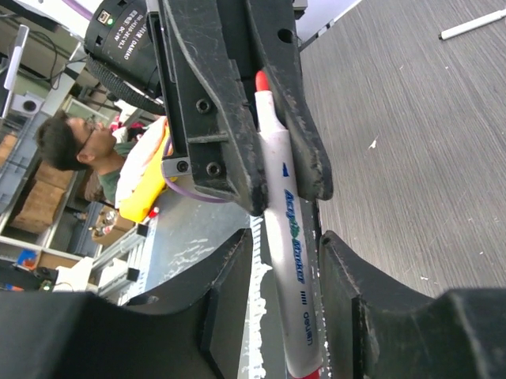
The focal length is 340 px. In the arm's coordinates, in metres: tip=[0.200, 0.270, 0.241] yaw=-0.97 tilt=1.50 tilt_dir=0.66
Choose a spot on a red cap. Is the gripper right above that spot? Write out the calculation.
Red cap: pixel (261, 78)
Spot straight below the gripper: (456, 328)
Gap right in the image ≈ 0.027 m, after correcting for the viewing angle (in raw pixels, the point is left of the landing spot)
Gap up in the image ≈ 0.040 m
Image right, in the arm's axes = (cos(yaw), sin(yaw)) = (cos(-0.97), sin(-0.97)) = (0.565, -0.825)
Image up, in the arm's axes = (-sin(yaw), cos(yaw)) = (0.825, 0.565)
Move = gap right × image right + gap up × image up = 0.027 × (0.565, -0.825) + 0.040 × (0.825, 0.565) = (0.048, 0.000) m
New position = tip + move = (0.200, 0.270) + (0.048, 0.000) = (0.248, 0.270) m
Length of the move = √(0.048² + 0.000²) = 0.048 m
Lined up (within 0.02 m)? 0.048 ≥ 0.02, so no
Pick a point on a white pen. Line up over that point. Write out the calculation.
White pen: pixel (470, 25)
Spot straight below the gripper: (456, 328)
Gap right in the image ≈ 0.114 m
Gap up in the image ≈ 0.332 m
Image right, in the arm's axes = (cos(yaw), sin(yaw)) = (cos(-0.97), sin(-0.97)) = (0.565, -0.825)
Image up, in the arm's axes = (-sin(yaw), cos(yaw)) = (0.825, 0.565)
Move = gap right × image right + gap up × image up = 0.114 × (0.565, -0.825) + 0.332 × (0.825, 0.565) = (0.338, 0.094) m
New position = tip + move = (0.200, 0.270) + (0.338, 0.094) = (0.538, 0.364) m
Length of the move = √(0.338² + 0.094²) = 0.351 m
Lined up before the move (within 0.02 m)? 0.351 ≥ 0.02, so no
